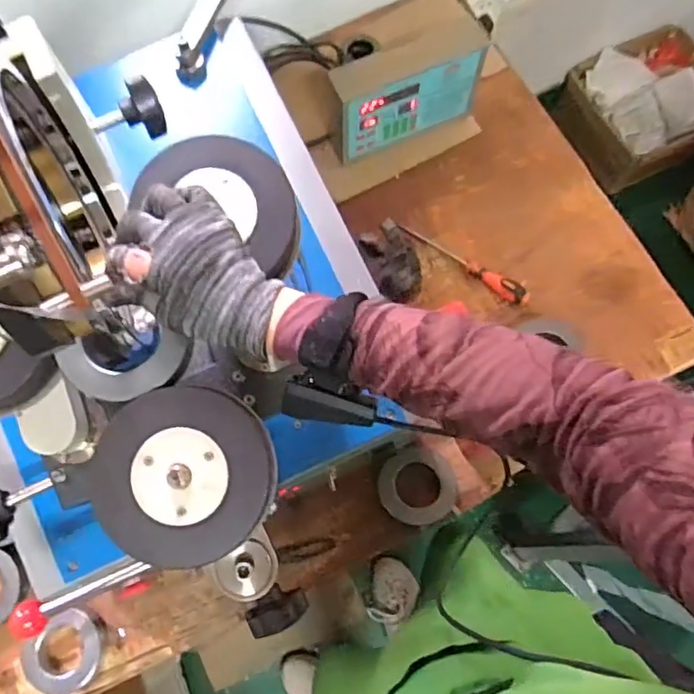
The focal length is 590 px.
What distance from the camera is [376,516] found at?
0.805 m

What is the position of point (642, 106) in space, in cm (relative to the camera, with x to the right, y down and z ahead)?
(71.6, -58.7, 152.9)

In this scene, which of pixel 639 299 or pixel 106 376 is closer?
pixel 106 376

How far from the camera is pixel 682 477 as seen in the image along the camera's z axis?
275mm

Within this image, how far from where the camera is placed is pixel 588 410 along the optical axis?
0.319 m

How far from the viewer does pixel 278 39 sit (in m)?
1.017

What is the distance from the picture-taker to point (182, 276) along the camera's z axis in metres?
0.394

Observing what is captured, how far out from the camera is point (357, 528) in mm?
807

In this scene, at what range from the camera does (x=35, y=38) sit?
1.649 feet

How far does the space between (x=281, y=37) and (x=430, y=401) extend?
86.8 centimetres

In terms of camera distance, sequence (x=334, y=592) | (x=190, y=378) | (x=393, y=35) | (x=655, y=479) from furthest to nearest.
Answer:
(x=334, y=592), (x=393, y=35), (x=190, y=378), (x=655, y=479)

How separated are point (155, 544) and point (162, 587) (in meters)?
0.418

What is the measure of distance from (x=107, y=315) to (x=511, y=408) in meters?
0.285

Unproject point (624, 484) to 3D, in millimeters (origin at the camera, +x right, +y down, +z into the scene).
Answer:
(133, 67, 295)

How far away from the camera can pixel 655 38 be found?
5.317 ft

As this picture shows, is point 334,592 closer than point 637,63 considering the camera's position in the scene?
Yes

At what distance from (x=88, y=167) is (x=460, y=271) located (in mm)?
563

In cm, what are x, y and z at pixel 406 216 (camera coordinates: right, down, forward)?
(9.5, -21.3, 98.0)

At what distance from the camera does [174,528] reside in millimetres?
418

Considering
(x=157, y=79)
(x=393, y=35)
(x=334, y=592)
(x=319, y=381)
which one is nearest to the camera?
(x=319, y=381)

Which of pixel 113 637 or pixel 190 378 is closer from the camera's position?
pixel 190 378

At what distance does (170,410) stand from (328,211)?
365 mm

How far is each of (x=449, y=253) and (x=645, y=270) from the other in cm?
28.8
